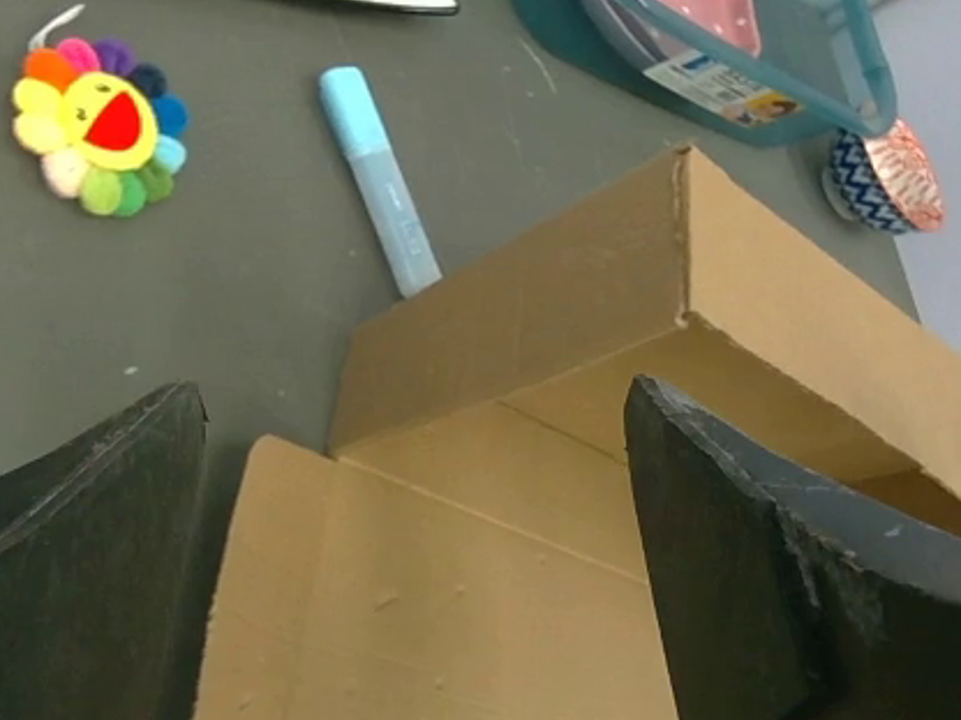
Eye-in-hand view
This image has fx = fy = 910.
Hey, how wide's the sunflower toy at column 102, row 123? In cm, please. 6.9 centimetres
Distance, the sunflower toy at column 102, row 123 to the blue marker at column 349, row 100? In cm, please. 12.6 centimetres
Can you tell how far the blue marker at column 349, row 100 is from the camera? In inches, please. 16.8 inches
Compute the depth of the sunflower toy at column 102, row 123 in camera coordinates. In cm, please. 34.2 centimetres
